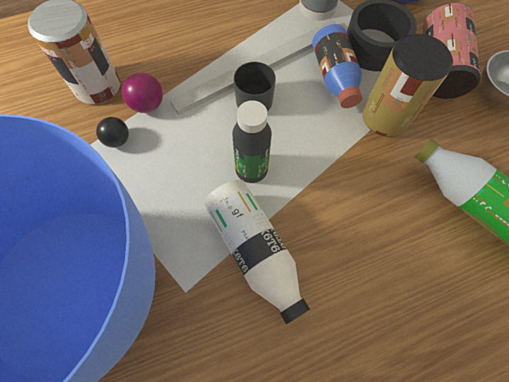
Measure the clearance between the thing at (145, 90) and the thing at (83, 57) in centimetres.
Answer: 2.2
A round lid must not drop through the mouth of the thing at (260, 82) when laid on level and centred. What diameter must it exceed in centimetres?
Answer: 5.3
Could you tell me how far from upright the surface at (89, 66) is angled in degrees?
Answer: 0
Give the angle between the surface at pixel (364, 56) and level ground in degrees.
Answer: 90
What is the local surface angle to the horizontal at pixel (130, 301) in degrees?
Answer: 88
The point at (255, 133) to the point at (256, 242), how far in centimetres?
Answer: 11.4
